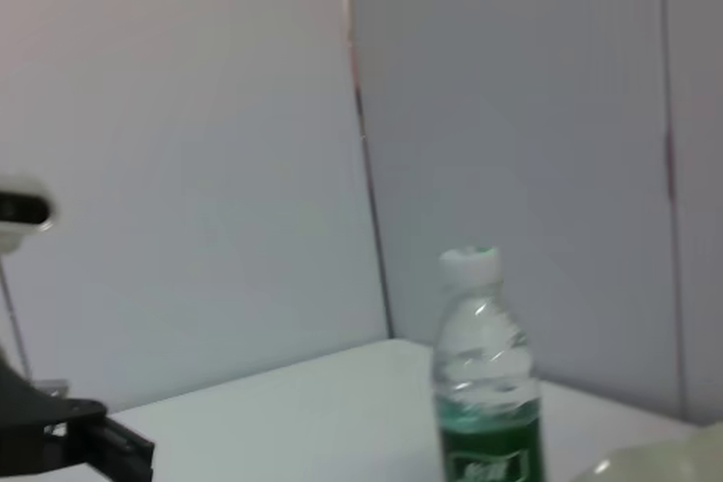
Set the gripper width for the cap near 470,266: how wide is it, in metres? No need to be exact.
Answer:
Around 0.03 metres.
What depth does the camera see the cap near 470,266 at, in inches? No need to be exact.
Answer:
Around 19 inches.
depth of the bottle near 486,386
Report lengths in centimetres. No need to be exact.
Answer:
Around 48 centimetres.
